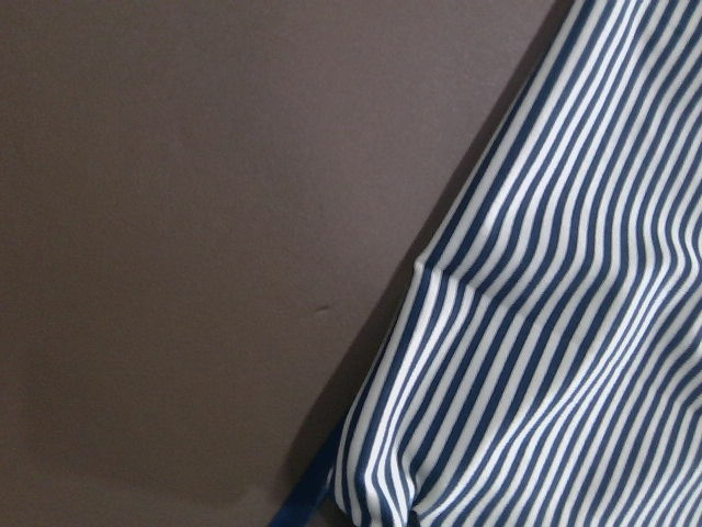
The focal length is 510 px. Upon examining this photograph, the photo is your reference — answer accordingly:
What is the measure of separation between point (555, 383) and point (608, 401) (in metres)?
0.032

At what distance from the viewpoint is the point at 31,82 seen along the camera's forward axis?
5.35 inches

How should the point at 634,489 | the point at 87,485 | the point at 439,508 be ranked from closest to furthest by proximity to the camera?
1. the point at 87,485
2. the point at 439,508
3. the point at 634,489

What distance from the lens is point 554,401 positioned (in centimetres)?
17.7

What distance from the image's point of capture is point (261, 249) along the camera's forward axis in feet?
0.507

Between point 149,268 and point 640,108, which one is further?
point 640,108

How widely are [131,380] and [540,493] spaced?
0.146 metres

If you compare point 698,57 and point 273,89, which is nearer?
point 273,89

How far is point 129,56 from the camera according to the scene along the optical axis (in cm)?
14.2

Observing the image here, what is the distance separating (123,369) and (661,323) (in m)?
0.190

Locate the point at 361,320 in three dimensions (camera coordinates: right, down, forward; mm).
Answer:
(3, 17, 163)

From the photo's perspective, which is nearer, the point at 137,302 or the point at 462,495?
the point at 137,302

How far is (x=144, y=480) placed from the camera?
0.151 meters

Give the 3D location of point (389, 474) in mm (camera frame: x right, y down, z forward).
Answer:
(12, 67, 164)

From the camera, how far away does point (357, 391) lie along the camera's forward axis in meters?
0.166

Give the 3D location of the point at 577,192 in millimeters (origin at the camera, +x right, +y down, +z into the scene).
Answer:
(80, -26, 180)

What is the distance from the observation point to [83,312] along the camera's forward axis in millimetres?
144

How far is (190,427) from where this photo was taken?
15.3 centimetres

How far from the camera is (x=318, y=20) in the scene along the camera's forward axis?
0.504 feet

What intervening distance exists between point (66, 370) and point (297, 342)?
0.216ft

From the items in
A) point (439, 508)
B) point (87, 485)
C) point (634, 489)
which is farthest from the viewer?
point (634, 489)

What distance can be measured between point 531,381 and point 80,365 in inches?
5.56

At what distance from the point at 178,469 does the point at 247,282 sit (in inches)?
2.36
